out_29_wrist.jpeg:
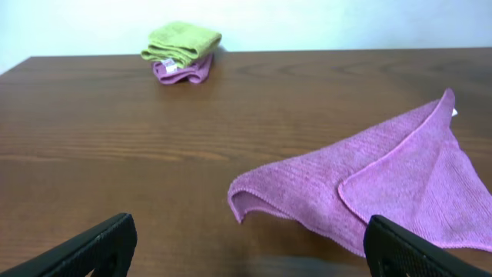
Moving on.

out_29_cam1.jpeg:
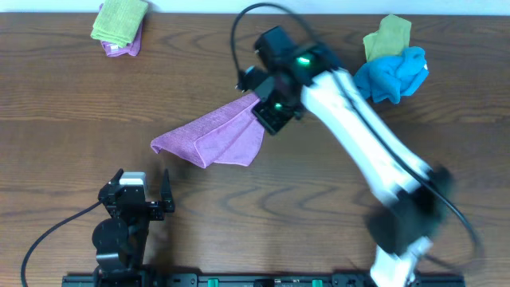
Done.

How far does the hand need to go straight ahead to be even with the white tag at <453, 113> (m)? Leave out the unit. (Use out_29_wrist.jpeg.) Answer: 0.291
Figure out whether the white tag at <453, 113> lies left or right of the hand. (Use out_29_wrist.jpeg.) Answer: right
